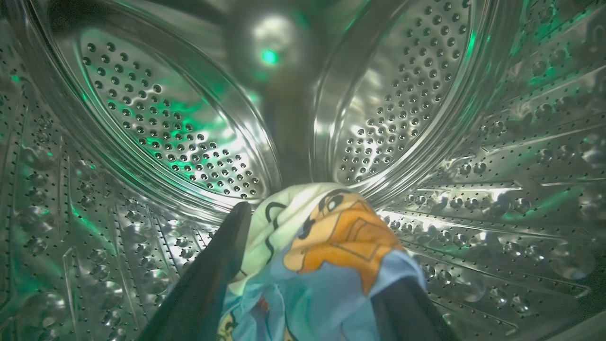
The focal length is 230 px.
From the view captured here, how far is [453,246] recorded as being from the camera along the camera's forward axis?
235 mm

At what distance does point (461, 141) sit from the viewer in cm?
26.6

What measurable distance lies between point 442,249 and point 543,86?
179 mm

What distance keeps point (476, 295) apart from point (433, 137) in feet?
0.56

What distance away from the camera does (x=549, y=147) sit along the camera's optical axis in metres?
0.19

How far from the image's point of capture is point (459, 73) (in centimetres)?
25.0

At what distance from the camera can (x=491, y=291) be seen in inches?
7.47

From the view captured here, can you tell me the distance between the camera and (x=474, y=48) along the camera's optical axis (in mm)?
236

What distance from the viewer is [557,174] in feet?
0.59

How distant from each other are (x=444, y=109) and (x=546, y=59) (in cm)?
9.5

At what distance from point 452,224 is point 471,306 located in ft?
0.26

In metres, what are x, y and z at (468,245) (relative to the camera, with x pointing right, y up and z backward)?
(0.165, -0.080, -0.226)

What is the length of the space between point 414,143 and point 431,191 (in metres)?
0.06

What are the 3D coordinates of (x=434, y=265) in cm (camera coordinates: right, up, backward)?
(13.8, -10.7, -24.0)

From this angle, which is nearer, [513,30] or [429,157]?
[513,30]

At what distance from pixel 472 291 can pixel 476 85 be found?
0.21 meters

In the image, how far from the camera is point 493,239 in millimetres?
209

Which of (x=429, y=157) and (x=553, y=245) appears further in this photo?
(x=429, y=157)

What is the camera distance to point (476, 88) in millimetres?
246

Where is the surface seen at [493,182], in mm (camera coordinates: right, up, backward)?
(191, -18, -227)
